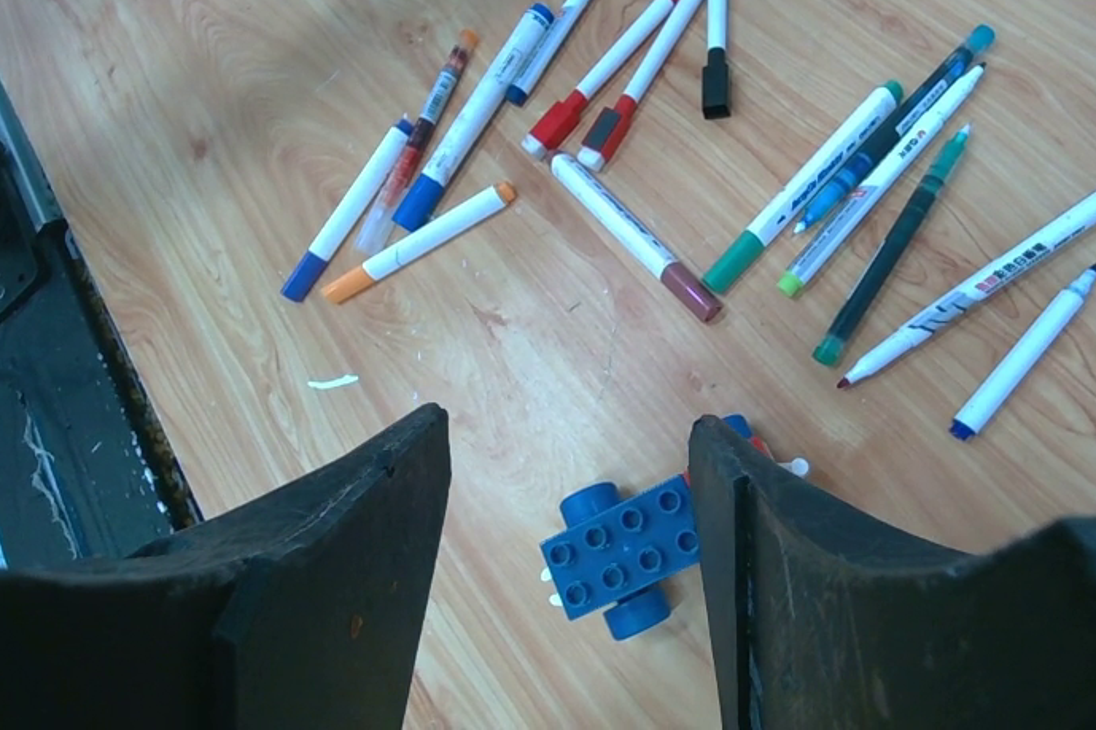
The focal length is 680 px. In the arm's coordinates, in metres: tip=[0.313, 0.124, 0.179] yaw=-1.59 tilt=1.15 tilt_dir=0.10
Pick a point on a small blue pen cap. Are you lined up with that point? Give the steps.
Small blue pen cap: pixel (420, 201)
Spot straight below the gripper: (688, 476)
Gap right in the picture ≈ -0.137 m
Gap up in the picture ≈ 0.149 m
Picture right, in the arm's axes = (cos(yaw), sin(yaw)) = (cos(-1.59), sin(-1.59)) = (-0.019, -1.000)
Picture up, in the arm's axes = (-sin(yaw), cos(yaw)) = (1.000, -0.019)
Move = gap right · picture right + gap up · picture up = -0.137 · (-0.019, -1.000) + 0.149 · (1.000, -0.019) = (0.152, 0.134) m
New position = tip + move = (0.313, 0.124) + (0.152, 0.134) = (0.465, 0.258) m
Length of the move = √(0.152² + 0.134²) = 0.203 m
Lined up (within 0.02 m)? 0.203 ≥ 0.02, so no
